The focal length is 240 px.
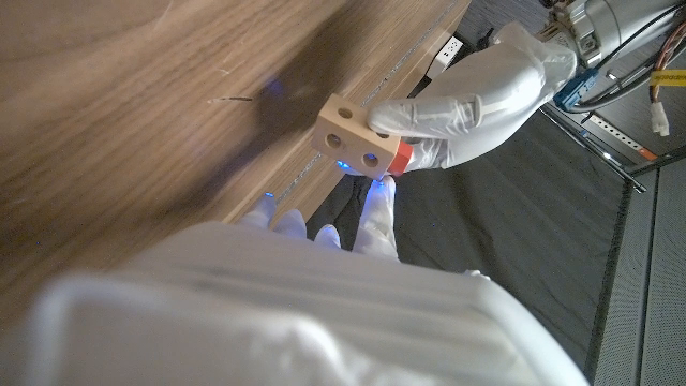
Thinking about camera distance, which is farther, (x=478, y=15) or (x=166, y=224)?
(x=478, y=15)

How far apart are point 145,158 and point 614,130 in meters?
2.268

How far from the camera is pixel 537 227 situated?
2.365 ft

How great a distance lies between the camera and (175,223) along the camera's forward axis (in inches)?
7.30

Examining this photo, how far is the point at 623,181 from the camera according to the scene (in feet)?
2.741

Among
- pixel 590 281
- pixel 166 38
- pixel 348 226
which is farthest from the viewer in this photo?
pixel 590 281

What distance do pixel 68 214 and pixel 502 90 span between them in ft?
0.888

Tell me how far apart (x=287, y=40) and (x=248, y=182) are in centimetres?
12.9

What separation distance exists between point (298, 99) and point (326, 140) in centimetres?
8.7

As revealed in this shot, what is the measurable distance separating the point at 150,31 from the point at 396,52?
0.388m

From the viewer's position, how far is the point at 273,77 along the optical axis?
7.17 inches

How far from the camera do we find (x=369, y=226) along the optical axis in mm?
124

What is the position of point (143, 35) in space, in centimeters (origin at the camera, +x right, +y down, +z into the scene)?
(-8.5, -6.4, 9.9)

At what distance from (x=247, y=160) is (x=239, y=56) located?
0.296 ft

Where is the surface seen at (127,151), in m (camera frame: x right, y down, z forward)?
(-0.112, -0.023, 0.121)

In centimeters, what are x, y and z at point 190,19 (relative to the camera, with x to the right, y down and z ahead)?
(-7.3, -7.8, 11.1)

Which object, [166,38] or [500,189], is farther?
[500,189]

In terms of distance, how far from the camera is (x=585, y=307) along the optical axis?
2.207 ft

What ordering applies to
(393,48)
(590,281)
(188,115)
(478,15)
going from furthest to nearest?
(478,15)
(590,281)
(393,48)
(188,115)

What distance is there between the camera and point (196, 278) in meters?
0.058

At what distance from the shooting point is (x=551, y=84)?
18.7cm

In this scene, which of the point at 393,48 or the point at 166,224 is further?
the point at 393,48

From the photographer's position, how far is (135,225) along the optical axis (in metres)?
0.154
